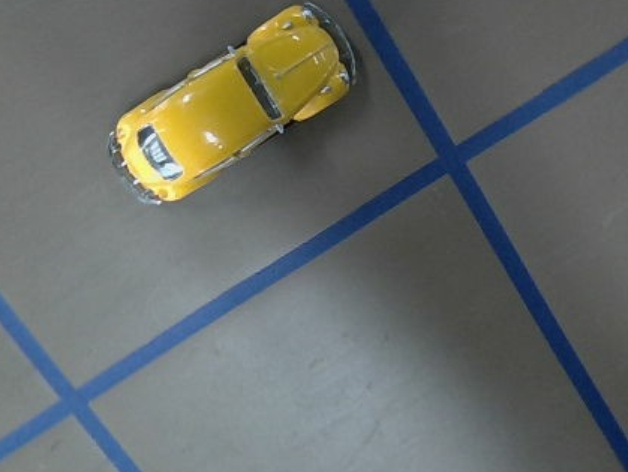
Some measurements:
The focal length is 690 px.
lens-to-pixel column 24, row 444 distance: 387 millimetres.
distant one of pixel column 246, row 78, pixel column 144, row 387: Pixel column 144, row 387.
closest between pixel column 573, row 11 and pixel column 429, row 445: Pixel column 573, row 11.
sensor-to-pixel column 207, row 420 distance: 388 millimetres.
